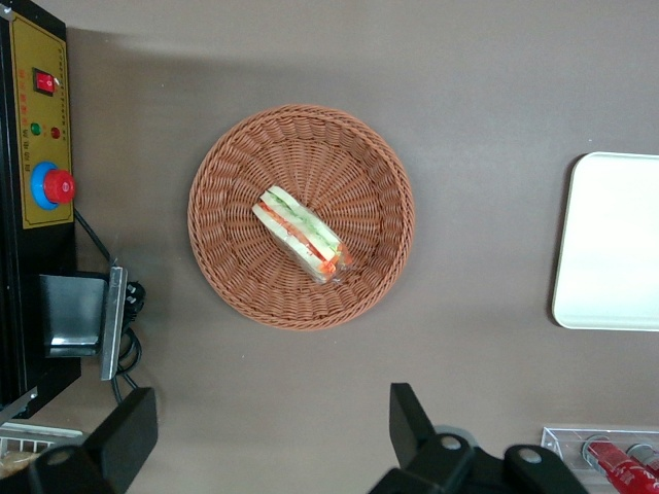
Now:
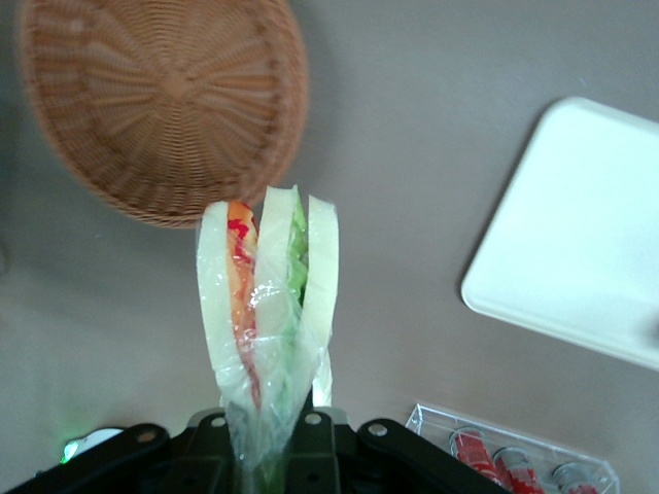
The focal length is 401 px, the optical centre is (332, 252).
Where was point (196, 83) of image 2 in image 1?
[316, 212]
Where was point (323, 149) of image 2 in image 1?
[420, 235]
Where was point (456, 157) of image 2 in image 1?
[519, 215]
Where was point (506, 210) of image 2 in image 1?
[567, 243]
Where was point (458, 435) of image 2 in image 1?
[589, 446]
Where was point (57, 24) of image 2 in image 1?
[212, 197]
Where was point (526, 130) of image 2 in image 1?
[563, 182]
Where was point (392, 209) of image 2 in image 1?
[482, 266]
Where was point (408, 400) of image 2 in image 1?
[536, 426]
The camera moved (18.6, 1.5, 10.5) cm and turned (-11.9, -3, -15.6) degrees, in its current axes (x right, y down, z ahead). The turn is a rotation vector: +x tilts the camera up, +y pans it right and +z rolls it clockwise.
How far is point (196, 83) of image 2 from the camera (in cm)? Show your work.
Match in image 1: (316, 212)
Lens distortion: small
Corrected for the turn = (316, 212) rotated by (11.9, 3, 15.6) degrees = (360, 126)
Disparity in x = 360 - 196 = 164 px
Pixels from centre = 360 - 332 = 28 px
Depth = (focal length * move right - pixels from centre * move ahead) / disparity = (401 * 18.6 - 28 * 10.5) / 164 = (7458.6 - 294) / 164 = 7164.6 / 164 = 43.7 cm
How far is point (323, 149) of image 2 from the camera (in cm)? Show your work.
Match in image 1: (420, 235)
Lens distortion: small
Corrected for the turn = (420, 235) rotated by (11.9, 3, 15.6) degrees = (458, 178)
Disparity in x = 458 - 323 = 135 px
Pixels from centre = 458 - 332 = 126 px
Depth = (focal length * move right - pixels from centre * move ahead) / disparity = (401 * 18.6 - 126 * 10.5) / 135 = (7458.6 - 1323) / 135 = 6135.6 / 135 = 45.4 cm
